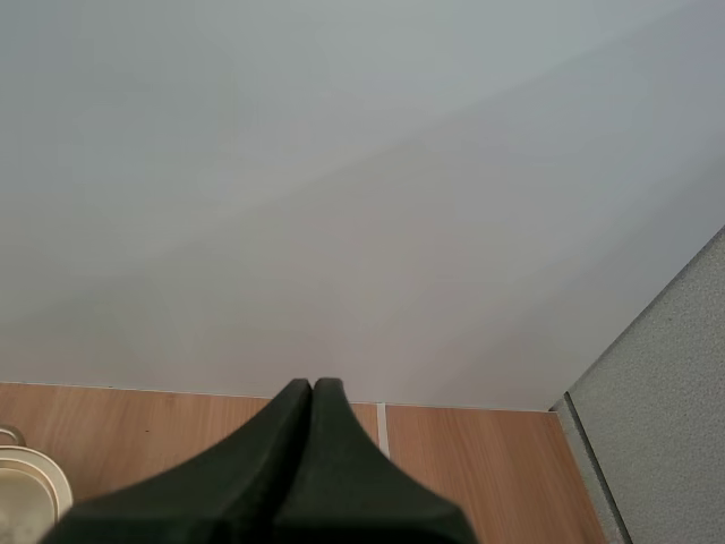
I need to know: is pixel (95,177) nearer the camera than pixel (231,277) is? (yes/no)
Answer:
Yes
Judging from the image, how far is pixel (529,269) from pixel (245,465)? Tell me briefly.
Answer:
Between pixel (529,269) and pixel (245,465), the distance is 41.2 centimetres.
What distance separates pixel (359,251) from the camera? Tell me briefly.
Answer:
The camera is separated from pixel (359,251) by 40.5 centimetres.
